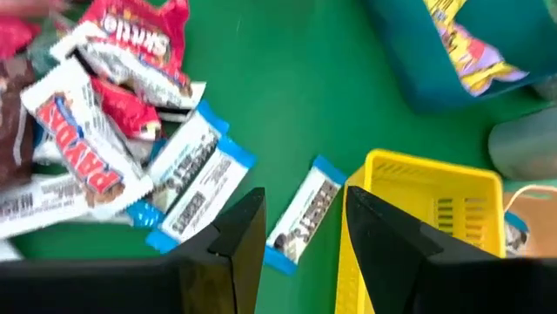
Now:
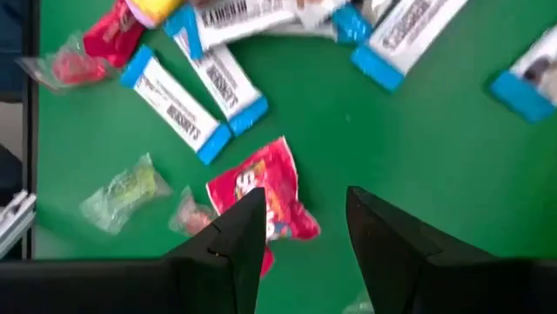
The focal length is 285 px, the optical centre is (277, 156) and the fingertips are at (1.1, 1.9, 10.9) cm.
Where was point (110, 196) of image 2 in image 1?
out of view
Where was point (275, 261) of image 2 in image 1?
out of view
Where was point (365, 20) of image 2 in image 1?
[157, 209]
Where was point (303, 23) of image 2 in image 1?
[96, 217]
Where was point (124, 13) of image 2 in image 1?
out of view
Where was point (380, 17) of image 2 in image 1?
[169, 206]
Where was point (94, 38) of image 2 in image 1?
out of view
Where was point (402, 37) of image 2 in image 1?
[187, 222]
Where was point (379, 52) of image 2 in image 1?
[170, 235]
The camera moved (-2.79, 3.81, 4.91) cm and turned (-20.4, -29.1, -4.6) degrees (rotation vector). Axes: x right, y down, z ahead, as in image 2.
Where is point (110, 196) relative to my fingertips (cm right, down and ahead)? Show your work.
Same point in image 1: out of view, so can't triangulate
Estimated depth ≈ 23.4 cm
Right of the camera ≈ -13.9 cm
Down from the camera ≈ 3.3 cm
From the fingertips = (right, down, depth) - fingertips = (-13.9, 3.3, 23.4) - (1.1, 1.9, 10.9) = (-15.0, 1.4, 12.5) cm
Between the fingers? no
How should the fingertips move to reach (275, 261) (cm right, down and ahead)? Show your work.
Same point in image 1: out of view, so can't triangulate
Estimated depth ≈ 21.5 cm
Right of the camera = (x - centre x) × depth / focal length = (275 - 277) × 21.5 / 285 = -0.2 cm
Down from the camera = (y - centre y) × depth / focal length = (261 - 156) × 21.5 / 285 = 7.9 cm
From the fingertips = (right, down, depth) - fingertips = (-0.2, 7.9, 21.5) - (1.1, 1.9, 10.9) = (-1.3, 6.0, 10.6) cm
Between the fingers? no
